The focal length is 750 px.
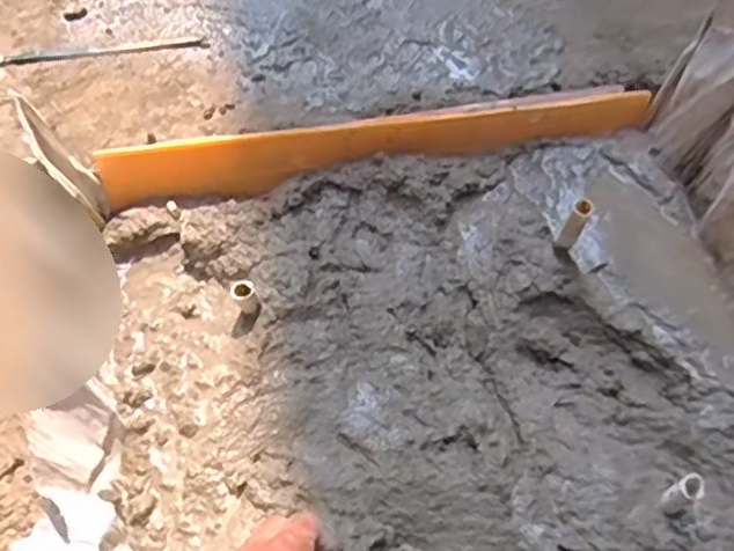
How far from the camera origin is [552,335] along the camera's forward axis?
2.165ft

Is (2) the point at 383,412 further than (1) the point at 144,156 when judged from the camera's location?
No

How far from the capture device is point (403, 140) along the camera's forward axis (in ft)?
2.372

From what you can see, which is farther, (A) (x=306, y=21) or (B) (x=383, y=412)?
(A) (x=306, y=21)

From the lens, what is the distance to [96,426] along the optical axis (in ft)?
1.797

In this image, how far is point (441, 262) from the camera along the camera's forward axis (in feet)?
2.255

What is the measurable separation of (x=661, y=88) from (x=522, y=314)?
28.1 cm

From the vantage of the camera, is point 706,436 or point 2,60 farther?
point 2,60

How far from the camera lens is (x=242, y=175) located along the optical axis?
2.361 feet

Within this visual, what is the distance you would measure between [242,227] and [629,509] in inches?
15.51

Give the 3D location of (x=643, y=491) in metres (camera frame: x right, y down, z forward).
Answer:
(0.209, 0.164, 0.565)

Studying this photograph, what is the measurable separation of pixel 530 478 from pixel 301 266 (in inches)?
10.17

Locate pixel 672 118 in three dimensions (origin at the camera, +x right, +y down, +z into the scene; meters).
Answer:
(0.286, -0.147, 0.698)

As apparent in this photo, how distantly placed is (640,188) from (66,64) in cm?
59.7

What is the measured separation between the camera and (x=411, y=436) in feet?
1.965

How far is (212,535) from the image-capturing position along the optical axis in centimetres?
56.2

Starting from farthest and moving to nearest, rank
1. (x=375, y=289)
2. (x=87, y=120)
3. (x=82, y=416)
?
(x=87, y=120), (x=375, y=289), (x=82, y=416)

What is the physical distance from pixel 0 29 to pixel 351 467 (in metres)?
0.606

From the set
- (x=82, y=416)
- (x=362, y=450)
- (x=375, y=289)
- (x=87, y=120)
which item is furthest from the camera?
(x=87, y=120)

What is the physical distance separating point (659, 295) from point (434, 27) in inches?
14.48

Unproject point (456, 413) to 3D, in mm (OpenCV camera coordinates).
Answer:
(72, 111, 597)

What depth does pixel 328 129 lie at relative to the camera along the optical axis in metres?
0.707

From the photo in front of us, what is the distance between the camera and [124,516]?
572mm
